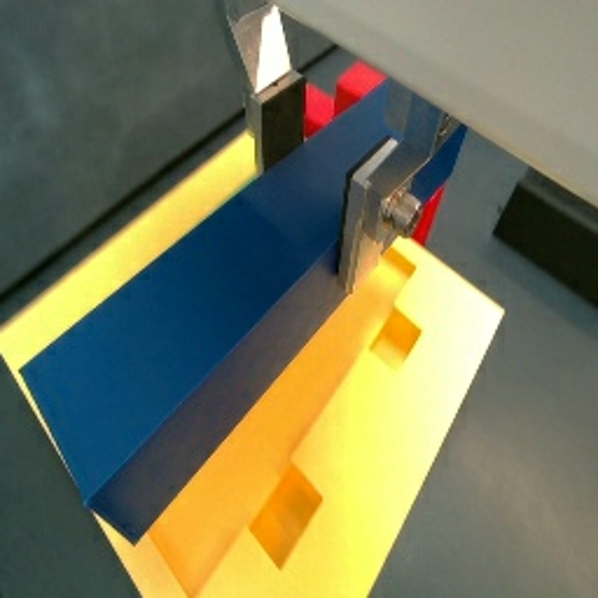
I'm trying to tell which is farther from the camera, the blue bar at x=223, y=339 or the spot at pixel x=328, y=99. spot at pixel x=328, y=99
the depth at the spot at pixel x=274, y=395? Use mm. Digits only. 219
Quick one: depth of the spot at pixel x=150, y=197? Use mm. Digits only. 354
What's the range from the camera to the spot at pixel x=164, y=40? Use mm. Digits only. 360
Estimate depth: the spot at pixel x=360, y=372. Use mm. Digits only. 216
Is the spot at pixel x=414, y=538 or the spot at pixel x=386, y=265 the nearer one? spot at pixel x=414, y=538
